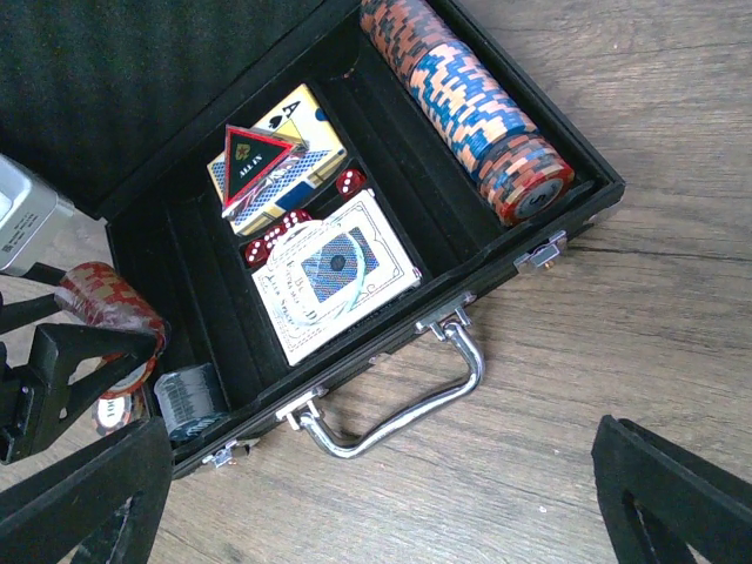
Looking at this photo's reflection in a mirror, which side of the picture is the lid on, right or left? right
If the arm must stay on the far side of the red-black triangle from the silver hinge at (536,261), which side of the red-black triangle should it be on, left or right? left
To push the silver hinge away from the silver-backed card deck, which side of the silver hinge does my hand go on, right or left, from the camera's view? left
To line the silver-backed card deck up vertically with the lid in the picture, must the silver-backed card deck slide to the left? yes
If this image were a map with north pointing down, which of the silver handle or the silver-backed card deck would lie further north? the silver handle
